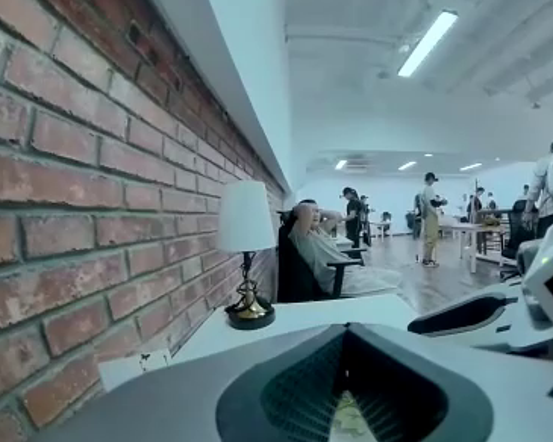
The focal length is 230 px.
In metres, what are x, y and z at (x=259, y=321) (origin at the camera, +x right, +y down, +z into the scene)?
(-0.051, 0.260, 0.583)

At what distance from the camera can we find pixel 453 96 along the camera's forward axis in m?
2.714

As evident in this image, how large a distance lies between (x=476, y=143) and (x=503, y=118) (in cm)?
84.8

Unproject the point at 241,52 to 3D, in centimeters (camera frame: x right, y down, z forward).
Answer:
(-12.1, -46.1, 56.8)

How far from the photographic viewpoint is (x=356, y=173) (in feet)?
13.820

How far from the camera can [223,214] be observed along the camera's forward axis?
576 millimetres

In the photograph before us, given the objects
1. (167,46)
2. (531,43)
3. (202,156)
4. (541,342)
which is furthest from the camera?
(531,43)

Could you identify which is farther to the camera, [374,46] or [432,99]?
[432,99]

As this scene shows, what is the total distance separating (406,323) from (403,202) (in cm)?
427.6

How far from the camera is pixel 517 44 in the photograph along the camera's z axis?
1.419m

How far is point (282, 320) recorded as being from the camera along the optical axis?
0.609 m

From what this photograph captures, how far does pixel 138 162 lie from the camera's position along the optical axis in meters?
0.419

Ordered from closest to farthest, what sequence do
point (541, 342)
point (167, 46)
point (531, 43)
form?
point (541, 342) → point (167, 46) → point (531, 43)

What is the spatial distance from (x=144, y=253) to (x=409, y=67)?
311.1 cm

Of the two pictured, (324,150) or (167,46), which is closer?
(167,46)

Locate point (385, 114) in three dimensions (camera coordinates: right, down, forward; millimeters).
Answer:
(1586, -1672, 3018)

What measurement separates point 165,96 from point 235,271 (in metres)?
0.704

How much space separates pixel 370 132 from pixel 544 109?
3918 mm

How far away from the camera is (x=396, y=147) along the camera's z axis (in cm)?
306.7

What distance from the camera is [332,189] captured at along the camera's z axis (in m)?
4.362

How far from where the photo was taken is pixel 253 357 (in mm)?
82

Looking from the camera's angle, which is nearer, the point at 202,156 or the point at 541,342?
the point at 541,342

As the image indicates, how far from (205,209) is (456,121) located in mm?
4050
